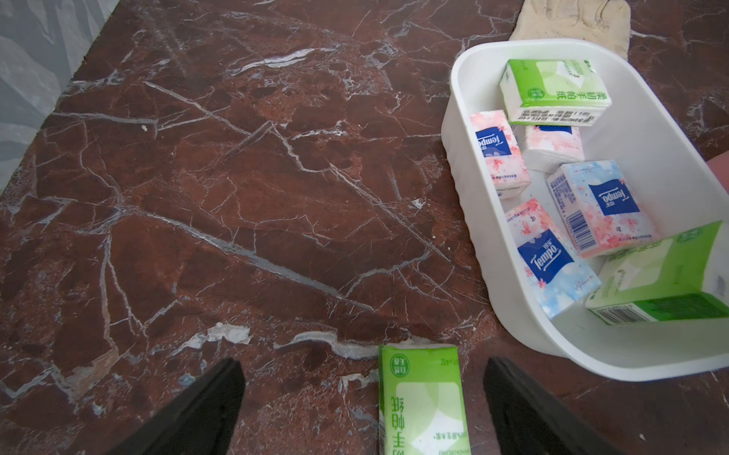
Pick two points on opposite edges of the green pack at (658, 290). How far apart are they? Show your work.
Actual size ≈ 5.2 cm
Opposite edges: (655, 242), (661, 321)
Apparent size = √((661 − 655)² + (321 − 242)²) = 79 px
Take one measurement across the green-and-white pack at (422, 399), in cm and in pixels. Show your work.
Actual size ≈ 5.0 cm
Opposite edges: (379, 399), (463, 399)
Apparent size = 463 − 379 = 84 px
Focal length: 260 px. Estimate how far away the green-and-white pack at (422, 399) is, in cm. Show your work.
Distance = focal length × actual size ÷ apparent size = 260 × 5.0 ÷ 84 = 15.5 cm
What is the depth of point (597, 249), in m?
0.20
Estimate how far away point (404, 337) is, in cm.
19.3
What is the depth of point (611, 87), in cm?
23.1
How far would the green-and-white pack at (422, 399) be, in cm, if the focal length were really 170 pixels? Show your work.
Distance = focal length × actual size ÷ apparent size = 170 × 5.0 ÷ 84 = 10.1 cm
